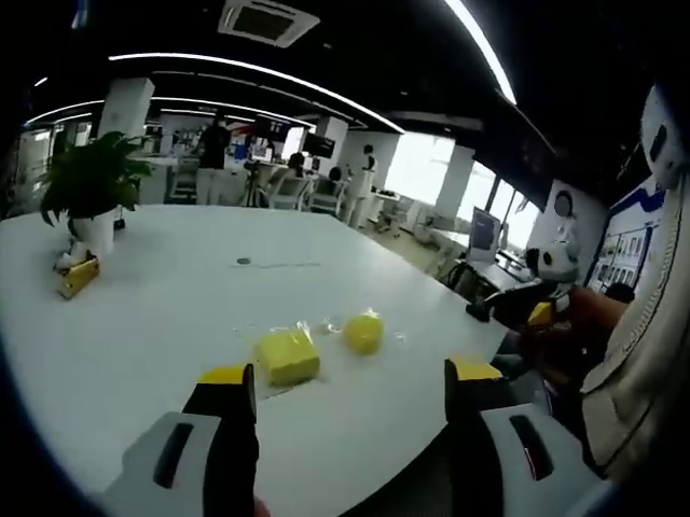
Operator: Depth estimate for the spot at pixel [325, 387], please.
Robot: 0.318m
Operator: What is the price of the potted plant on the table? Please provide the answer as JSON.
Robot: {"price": null, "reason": "The price cannot be determined from the photo."}
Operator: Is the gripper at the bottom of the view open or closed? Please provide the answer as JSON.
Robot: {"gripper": "open"}
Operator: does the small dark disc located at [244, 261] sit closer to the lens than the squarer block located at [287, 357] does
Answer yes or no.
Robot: no
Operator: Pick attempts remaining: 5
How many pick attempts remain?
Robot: 5 pick attempts
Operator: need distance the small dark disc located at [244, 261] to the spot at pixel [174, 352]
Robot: 0.366m
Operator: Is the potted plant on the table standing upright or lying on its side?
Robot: The potted plant is standing upright.
